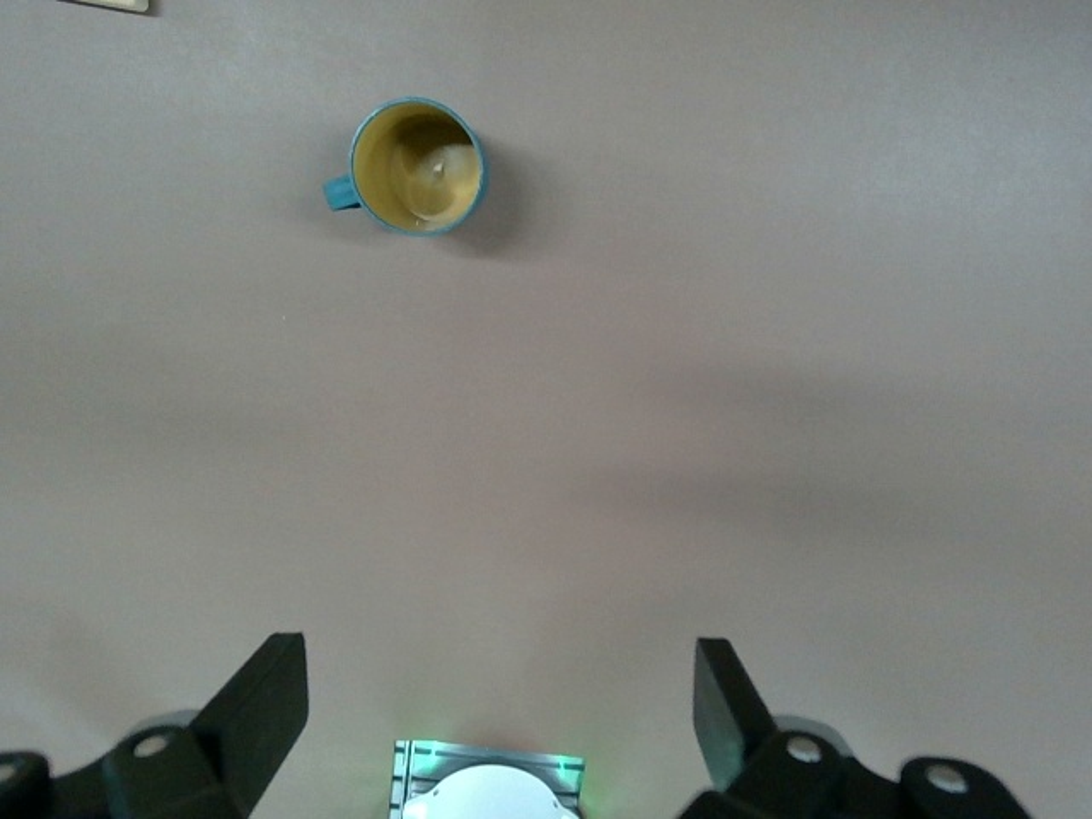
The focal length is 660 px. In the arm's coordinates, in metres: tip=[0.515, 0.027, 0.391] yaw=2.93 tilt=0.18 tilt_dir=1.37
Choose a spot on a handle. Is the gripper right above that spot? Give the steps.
Handle: at (338, 191)
Going straight down, the gripper lands at: (530, 343)
Error right in the image ~ -0.124 m
Error up in the image ~ 0.119 m
Image right, in the arm's axes = (cos(yaw), sin(yaw)) = (cos(2.93), sin(2.93)) = (-0.978, 0.210)
Image up, in the arm's axes = (-sin(yaw), cos(yaw)) = (-0.210, -0.978)
Move = error right * image right + error up * image up = -0.124 * (-0.978, 0.210) + 0.119 * (-0.210, -0.978) = (0.096, -0.142) m
Target = tip + move = (0.515, 0.027) + (0.096, -0.142) = (0.611, -0.115) m
Length of the move = sqrt(0.096**2 + (-0.142)**2) = 0.171 m
Lined up (within 0.02 m)? 0.171 >= 0.02, so no
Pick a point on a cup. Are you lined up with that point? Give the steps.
Cup: at (418, 174)
Going straight down, the gripper lands at: (530, 343)
Error right in the image ~ -0.082 m
Error up in the image ~ 0.133 m
Image right, in the arm's axes = (cos(yaw), sin(yaw)) = (cos(2.93), sin(2.93)) = (-0.978, 0.210)
Image up, in the arm's axes = (-sin(yaw), cos(yaw)) = (-0.210, -0.978)
Move = error right * image right + error up * image up = -0.082 * (-0.978, 0.210) + 0.133 * (-0.210, -0.978) = (0.052, -0.147) m
Target = tip + move = (0.515, 0.027) + (0.052, -0.147) = (0.567, -0.120) m
Length of the move = sqrt(0.052**2 + (-0.147)**2) = 0.156 m
Lined up (within 0.02 m)? 0.156 >= 0.02, so no
